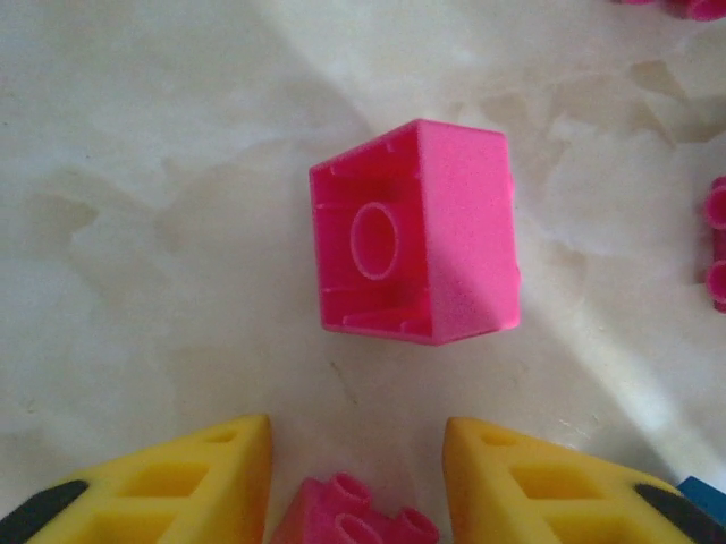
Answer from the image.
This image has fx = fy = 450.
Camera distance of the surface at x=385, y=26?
10 cm
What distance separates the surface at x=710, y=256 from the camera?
10 cm
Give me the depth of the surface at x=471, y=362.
10 cm
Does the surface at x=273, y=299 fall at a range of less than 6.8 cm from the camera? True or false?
false
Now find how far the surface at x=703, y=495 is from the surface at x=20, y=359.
14 cm
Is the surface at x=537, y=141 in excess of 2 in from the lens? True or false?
true
